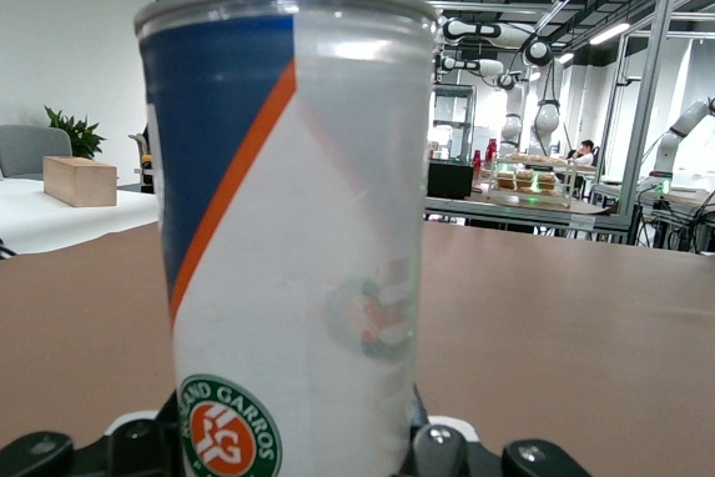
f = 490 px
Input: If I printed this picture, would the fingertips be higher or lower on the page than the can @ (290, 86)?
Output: lower
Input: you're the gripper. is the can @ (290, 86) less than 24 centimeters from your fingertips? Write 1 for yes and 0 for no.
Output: 1
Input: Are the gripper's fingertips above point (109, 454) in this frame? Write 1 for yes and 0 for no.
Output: 1
